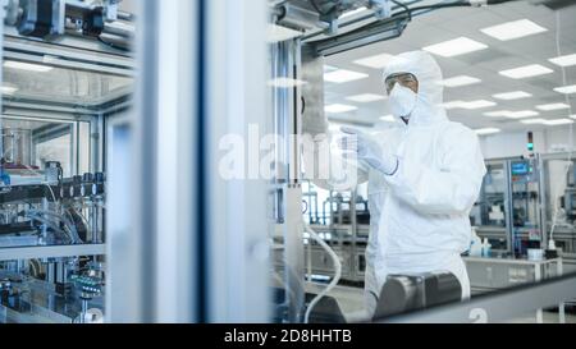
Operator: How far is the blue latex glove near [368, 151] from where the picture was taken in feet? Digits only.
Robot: 9.9
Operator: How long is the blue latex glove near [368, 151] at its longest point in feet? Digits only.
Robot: 0.9
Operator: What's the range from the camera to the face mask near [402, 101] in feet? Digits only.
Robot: 10.9
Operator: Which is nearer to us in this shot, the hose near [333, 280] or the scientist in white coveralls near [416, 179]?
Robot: hose
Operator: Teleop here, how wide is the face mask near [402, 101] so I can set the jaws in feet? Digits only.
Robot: 0.4
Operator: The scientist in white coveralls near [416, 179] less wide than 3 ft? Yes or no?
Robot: Yes.
